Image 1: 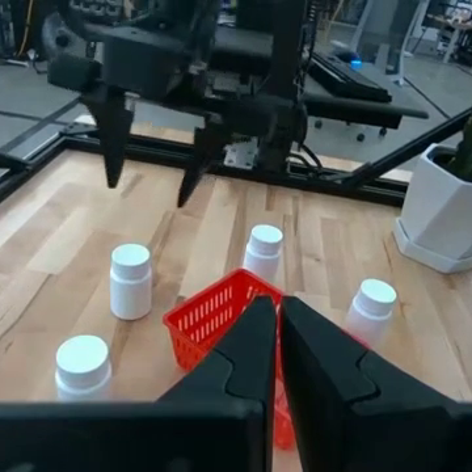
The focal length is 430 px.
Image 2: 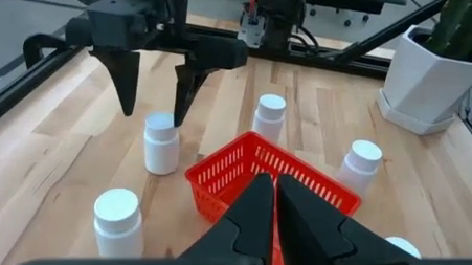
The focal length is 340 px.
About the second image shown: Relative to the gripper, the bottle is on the left.
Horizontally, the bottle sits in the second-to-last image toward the left.
